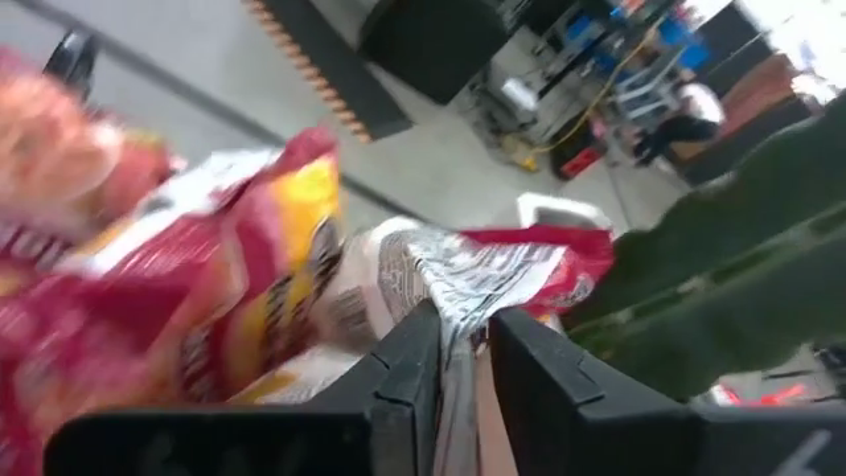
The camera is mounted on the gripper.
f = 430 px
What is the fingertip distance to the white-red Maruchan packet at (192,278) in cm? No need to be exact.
8 cm
